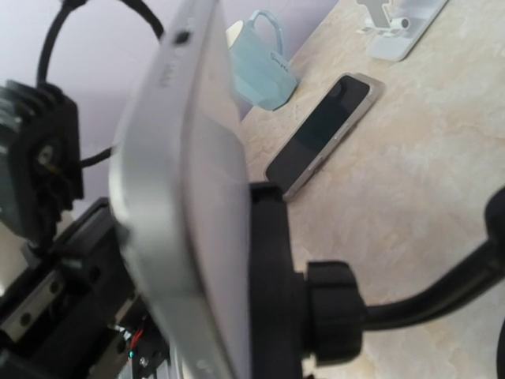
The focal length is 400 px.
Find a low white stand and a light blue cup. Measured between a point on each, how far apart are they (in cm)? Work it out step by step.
Low white stand: at (400, 29), depth ≈ 36.6 cm
Light blue cup: at (265, 82), depth ≈ 50.6 cm
Difference in the image plane ≈ 12.9 cm
Depth difference = 50.6 − 36.6 = 14.0 cm
Distance = √(difference in the image plane² + depth difference²) = √(12.9² + 14.0²) = 19.0 cm
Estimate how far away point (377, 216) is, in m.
0.310
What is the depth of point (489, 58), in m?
0.291
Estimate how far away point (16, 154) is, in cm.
11.3
